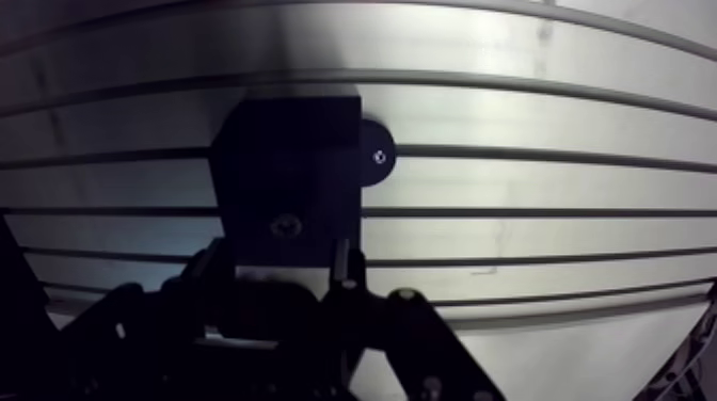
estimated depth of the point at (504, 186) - 278mm
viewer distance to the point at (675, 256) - 325mm
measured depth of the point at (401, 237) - 306mm
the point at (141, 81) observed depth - 231mm
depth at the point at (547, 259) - 325mm
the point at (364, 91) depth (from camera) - 240mm
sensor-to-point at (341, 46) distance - 223mm
